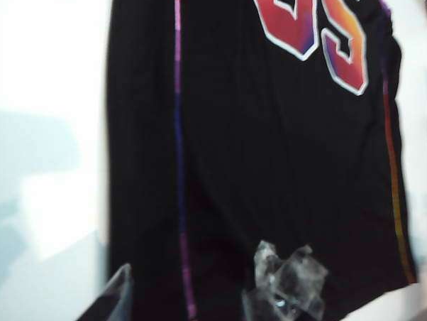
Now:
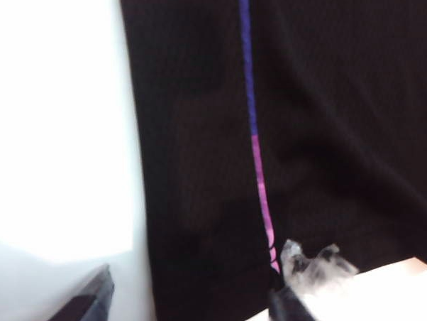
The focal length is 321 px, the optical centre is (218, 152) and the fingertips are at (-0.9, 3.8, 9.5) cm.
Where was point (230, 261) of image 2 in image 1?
out of view
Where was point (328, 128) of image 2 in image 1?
[229, 231]
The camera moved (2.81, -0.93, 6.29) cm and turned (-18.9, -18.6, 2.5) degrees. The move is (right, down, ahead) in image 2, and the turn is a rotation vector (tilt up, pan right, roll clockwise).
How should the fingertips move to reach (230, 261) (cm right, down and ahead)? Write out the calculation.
Match in image 1: out of view, so can't triangulate
Depth: about 11.9 cm
Right of the camera = (x - centre x) * depth / focal length = (230 - 218) * 11.9 / 321 = 0.4 cm
Down from the camera = (y - centre y) * depth / focal length = (261 - 152) * 11.9 / 321 = 4.0 cm
From the fingertips = (right, down, depth) - fingertips = (0.4, 4.0, 11.9) - (-0.9, 3.8, 9.5) = (1.3, 0.2, 2.4) cm
Is that point where the fingertips would close? no
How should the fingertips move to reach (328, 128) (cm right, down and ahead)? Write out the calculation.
Match in image 1: (229, 231)
Lens distortion: small
Without the rotation = (229, 231) rotated by (18.9, 18.6, -2.5) degrees = (339, 121)
Shift in x = 339 - 328 = 11 px
Pixels from centre = 339 - 218 = 121 px
Depth = (focal length * move right - pixels from centre * move ahead) / shift = (321 * 2.81 - 121 * 6.29) / 11 = (902.01 - 761.09) / 11 = 140.92 / 11 = 12.8 cm
Right of the camera = (x - centre x) * depth / focal length = (328 - 218) * 12.8 / 321 = 4.4 cm
Down from the camera = (y - centre y) * depth / focal length = (128 - 152) * 12.8 / 321 = -1.0 cm
From the fingertips = (right, down, depth) - fingertips = (4.4, -1.0, 12.8) - (-0.9, 3.8, 9.5) = (5.3, -4.8, 3.3) cm
Is that point where the fingertips would close? no
